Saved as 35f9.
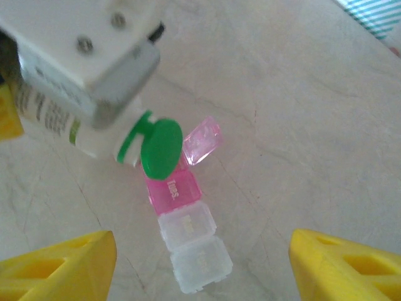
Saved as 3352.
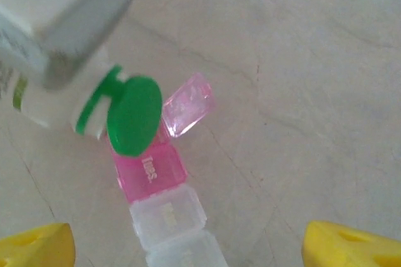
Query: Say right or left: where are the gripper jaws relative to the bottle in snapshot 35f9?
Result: right
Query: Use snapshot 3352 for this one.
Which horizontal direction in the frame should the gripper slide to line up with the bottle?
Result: left
